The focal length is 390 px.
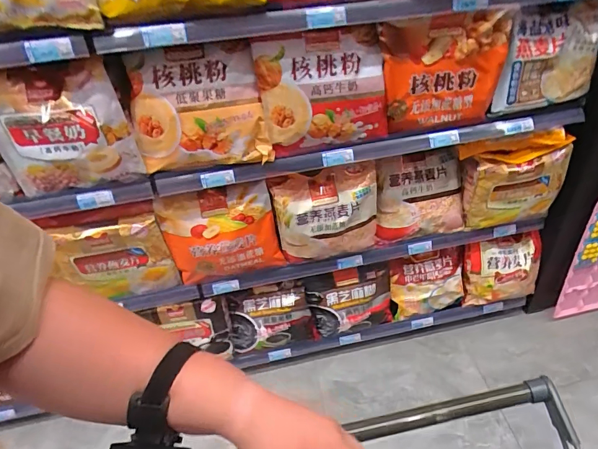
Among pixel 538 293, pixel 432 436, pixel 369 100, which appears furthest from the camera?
pixel 538 293

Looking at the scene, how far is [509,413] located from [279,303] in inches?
33.47

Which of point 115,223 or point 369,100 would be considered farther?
point 115,223

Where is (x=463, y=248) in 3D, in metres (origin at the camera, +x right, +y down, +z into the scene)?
(0.568, 0.082, 1.299)

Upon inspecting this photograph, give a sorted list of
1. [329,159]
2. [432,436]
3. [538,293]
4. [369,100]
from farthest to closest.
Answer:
[538,293], [432,436], [329,159], [369,100]

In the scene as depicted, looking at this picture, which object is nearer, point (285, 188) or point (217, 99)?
point (217, 99)

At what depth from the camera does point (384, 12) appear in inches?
30.90

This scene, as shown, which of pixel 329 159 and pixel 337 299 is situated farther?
pixel 337 299

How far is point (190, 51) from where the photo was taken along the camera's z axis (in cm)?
90.2

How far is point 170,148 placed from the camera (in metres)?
0.96

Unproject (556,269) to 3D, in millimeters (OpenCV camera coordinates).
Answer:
(932, 163, 1339)

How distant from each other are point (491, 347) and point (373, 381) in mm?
485

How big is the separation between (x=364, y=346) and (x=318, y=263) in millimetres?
490

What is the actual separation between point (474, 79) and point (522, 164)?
33.4 centimetres

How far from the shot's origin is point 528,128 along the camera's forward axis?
100.5cm

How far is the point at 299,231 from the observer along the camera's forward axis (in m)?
1.15

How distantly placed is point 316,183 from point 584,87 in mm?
741

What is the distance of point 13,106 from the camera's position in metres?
0.90

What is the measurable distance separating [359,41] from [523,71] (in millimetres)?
404

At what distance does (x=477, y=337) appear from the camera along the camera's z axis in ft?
4.95

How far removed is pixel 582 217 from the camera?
1.20 metres

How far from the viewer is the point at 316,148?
1005mm

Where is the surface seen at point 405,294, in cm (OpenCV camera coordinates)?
(38.8, 25.3, 138.7)
